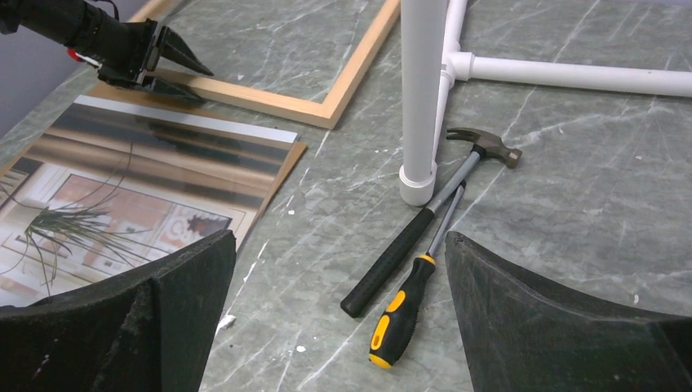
the wooden moulding offset from gripper (L/R): 3.4 cm left
fingertips to the wooden moulding along approach axis: 27.1 cm
